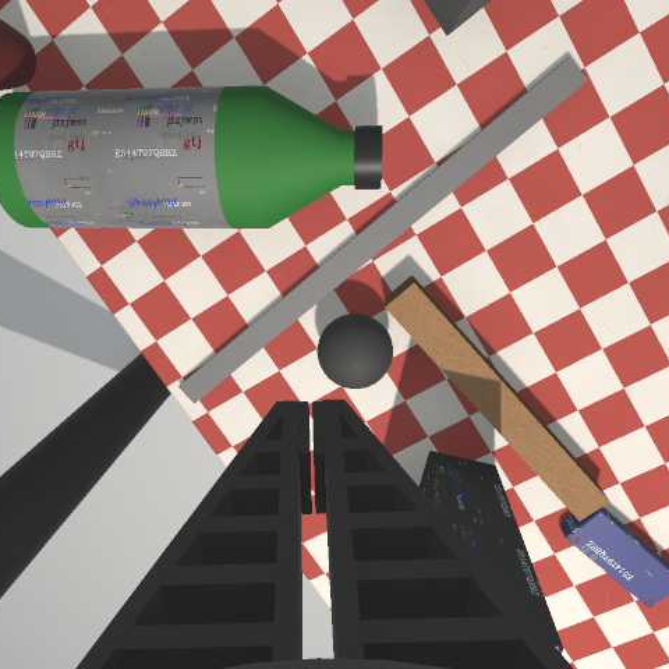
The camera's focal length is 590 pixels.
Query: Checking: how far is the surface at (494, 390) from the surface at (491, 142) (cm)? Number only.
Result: 13
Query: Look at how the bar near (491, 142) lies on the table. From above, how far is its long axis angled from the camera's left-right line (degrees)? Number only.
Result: 40
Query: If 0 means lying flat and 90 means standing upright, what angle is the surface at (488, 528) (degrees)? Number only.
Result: 90
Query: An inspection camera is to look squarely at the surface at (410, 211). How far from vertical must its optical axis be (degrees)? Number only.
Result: 0
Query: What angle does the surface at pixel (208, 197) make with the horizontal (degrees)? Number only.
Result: 29
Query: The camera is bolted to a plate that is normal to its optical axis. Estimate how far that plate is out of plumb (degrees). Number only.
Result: 72
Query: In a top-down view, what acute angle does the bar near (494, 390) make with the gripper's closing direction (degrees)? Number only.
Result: 49
